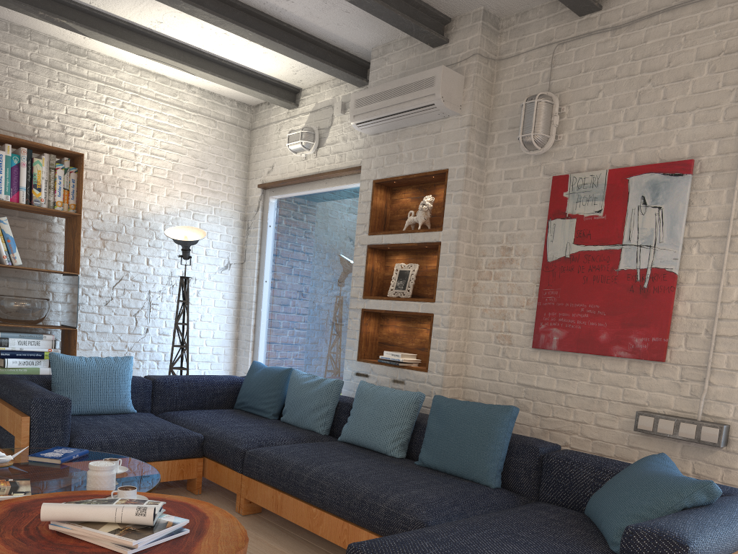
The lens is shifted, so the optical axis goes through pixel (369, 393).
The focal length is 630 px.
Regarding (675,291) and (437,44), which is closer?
(675,291)

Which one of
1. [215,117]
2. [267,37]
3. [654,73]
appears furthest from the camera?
[215,117]

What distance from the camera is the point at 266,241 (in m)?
5.70

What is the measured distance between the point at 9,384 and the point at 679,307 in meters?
3.64

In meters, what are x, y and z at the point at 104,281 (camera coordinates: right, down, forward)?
(-2.16, -0.92, 5.11)

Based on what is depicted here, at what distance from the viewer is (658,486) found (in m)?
2.32

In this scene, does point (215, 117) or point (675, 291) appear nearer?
point (675, 291)

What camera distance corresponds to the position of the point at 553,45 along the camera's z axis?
11.5ft

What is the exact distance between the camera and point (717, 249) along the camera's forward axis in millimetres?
2885

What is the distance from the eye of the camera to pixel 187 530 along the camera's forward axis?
2013mm

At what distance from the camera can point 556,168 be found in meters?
3.49

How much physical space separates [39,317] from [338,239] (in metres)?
2.29

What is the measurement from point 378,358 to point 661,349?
2029mm

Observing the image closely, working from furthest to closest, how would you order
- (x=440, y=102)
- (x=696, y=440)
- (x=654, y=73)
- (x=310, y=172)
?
1. (x=310, y=172)
2. (x=440, y=102)
3. (x=654, y=73)
4. (x=696, y=440)

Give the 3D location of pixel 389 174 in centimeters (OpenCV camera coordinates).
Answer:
(14, -147, 421)

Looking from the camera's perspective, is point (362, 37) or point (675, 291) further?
point (362, 37)

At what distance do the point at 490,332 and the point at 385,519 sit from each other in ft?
5.19

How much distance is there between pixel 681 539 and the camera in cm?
183

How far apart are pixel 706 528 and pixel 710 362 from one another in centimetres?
121

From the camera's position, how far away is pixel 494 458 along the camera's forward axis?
3.10 metres

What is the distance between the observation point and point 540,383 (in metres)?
3.58

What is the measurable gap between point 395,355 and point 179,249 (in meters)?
2.47

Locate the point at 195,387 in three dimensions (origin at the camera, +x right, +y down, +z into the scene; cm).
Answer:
(-129, -5, 468)
